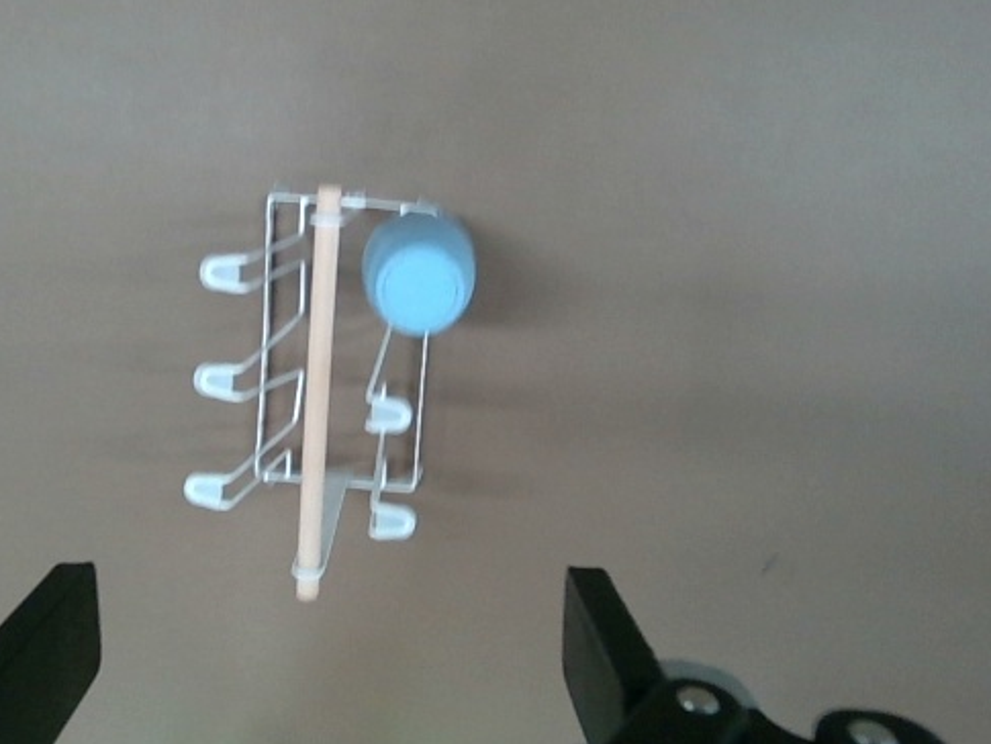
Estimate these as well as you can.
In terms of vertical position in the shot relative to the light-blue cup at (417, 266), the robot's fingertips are further down.
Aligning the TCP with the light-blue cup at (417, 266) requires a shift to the right.
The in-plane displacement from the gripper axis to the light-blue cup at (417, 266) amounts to 0.031 m right and 0.064 m up.
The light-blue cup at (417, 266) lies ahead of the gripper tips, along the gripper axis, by 0.301 m.
